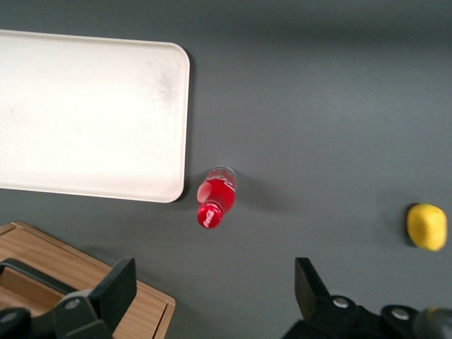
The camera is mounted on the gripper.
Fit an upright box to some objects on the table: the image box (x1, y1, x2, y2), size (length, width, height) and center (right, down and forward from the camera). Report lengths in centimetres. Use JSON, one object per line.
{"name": "red soda bottle", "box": [197, 166, 237, 228], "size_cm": [4.5, 4.1, 17.7], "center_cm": [-0.8, 2.6, 38.5]}

